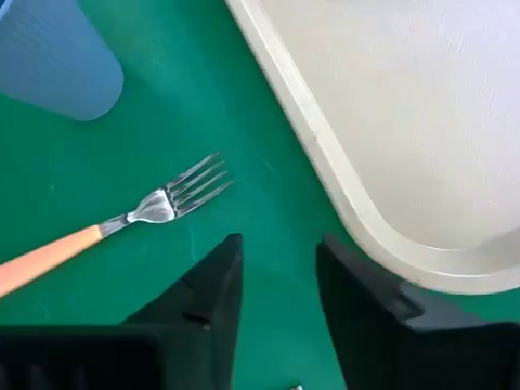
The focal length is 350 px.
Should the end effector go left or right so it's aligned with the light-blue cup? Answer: left
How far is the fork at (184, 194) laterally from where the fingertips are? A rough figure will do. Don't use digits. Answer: fifty-seven millimetres left
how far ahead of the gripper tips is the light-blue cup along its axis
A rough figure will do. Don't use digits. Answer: seventy-five millimetres
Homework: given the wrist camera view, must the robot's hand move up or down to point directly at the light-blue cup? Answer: up
